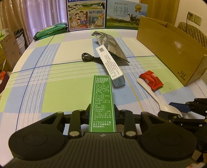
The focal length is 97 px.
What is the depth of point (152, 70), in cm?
28.4
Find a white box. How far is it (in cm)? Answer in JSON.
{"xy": [110, 64], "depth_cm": 22.0}
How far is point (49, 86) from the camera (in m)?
0.225
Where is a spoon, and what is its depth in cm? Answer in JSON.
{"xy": [166, 108], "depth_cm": 17.9}
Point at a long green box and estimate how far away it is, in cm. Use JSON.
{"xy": [102, 101], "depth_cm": 12.4}
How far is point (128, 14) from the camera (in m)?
0.469
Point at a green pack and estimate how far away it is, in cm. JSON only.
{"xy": [51, 30], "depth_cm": 43.9}
